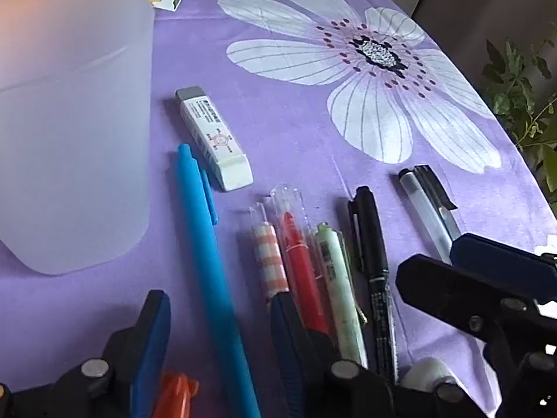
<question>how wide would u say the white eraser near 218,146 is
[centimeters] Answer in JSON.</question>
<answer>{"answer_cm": 1.8}</answer>
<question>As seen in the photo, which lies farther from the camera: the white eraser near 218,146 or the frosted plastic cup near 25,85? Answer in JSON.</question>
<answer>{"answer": "white eraser"}</answer>
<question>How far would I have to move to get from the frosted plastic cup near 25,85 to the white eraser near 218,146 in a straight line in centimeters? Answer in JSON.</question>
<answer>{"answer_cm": 11.7}</answer>
